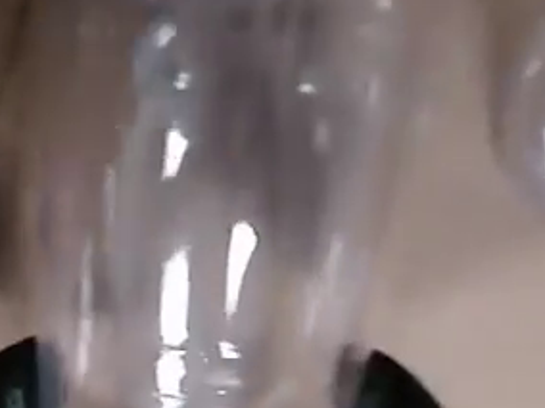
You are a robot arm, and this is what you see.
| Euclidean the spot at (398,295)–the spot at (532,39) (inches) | 2 |
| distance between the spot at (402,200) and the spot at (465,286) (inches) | 1 |
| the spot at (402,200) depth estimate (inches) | 7 |
